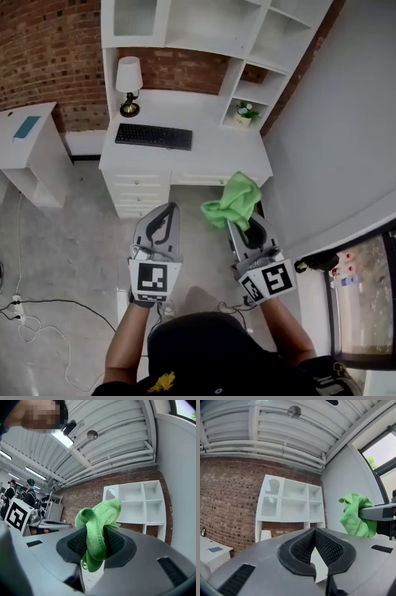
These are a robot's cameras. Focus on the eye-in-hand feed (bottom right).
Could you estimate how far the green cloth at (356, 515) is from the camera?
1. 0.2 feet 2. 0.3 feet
2
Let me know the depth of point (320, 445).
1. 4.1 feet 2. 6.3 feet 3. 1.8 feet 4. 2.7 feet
1
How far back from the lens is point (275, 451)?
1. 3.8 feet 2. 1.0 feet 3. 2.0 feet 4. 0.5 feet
1
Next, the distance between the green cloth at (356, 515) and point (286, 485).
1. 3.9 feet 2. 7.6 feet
1
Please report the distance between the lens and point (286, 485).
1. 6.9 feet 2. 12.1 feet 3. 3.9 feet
3
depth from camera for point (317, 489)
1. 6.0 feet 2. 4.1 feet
2
